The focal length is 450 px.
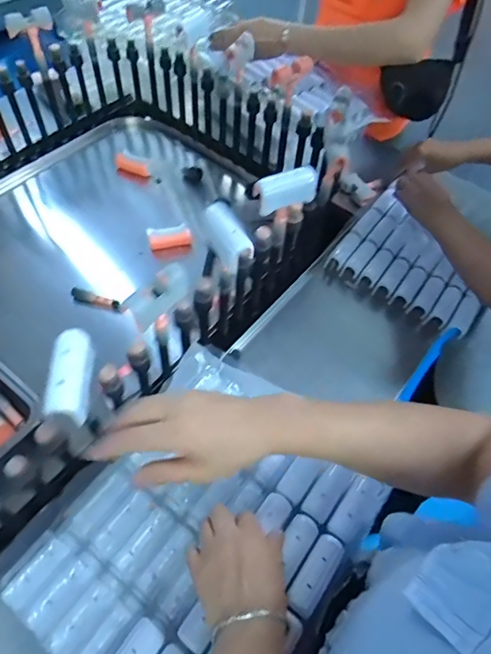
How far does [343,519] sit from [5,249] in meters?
0.900

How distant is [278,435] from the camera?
0.354m

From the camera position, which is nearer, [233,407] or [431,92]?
[233,407]

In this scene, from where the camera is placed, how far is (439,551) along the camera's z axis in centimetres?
28.1

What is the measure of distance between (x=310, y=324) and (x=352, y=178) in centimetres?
45.5

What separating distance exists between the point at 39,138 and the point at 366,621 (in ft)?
3.234

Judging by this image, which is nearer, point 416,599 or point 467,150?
point 416,599

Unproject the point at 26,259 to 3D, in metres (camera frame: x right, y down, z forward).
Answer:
(-0.501, -0.156, 1.026)

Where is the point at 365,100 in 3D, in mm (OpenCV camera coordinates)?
(265, -500, 976)

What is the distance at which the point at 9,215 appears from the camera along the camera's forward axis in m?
0.987

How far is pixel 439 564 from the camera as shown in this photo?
0.273 metres

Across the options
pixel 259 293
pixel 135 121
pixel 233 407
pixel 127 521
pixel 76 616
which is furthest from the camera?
pixel 135 121

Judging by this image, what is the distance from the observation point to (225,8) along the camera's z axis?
1.058 metres

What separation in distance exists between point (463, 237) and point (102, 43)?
30.74 inches

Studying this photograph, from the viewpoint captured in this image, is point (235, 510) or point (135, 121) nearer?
point (235, 510)

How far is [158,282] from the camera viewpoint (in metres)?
0.452

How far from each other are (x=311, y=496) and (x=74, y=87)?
908 mm

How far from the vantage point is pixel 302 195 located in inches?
21.79

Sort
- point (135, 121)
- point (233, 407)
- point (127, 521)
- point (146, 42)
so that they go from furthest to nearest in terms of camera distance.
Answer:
point (135, 121)
point (146, 42)
point (127, 521)
point (233, 407)

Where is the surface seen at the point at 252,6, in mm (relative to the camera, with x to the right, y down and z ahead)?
(21, -999, 1369)

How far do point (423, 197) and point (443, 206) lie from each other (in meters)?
0.035

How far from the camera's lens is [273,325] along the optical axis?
4.253 ft

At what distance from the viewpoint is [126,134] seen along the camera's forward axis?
1.051m
